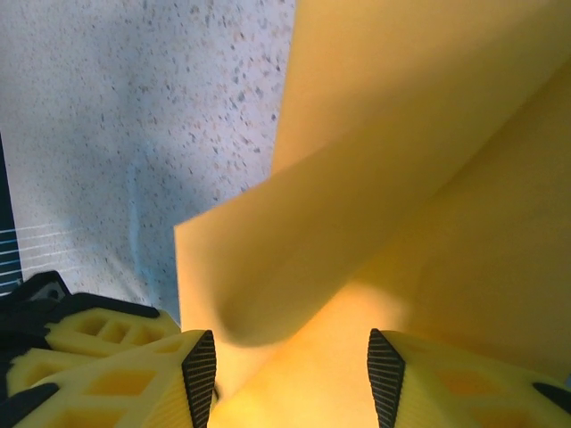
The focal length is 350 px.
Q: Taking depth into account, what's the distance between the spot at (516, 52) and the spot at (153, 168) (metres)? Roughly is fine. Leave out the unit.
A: 0.17
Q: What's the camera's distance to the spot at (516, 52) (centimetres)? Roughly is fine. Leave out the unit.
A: 7
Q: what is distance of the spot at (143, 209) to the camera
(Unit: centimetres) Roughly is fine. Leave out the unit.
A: 20
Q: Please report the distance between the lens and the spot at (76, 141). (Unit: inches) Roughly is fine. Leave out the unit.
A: 11
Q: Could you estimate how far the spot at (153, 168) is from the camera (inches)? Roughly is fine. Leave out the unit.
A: 7
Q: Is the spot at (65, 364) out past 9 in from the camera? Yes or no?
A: No.
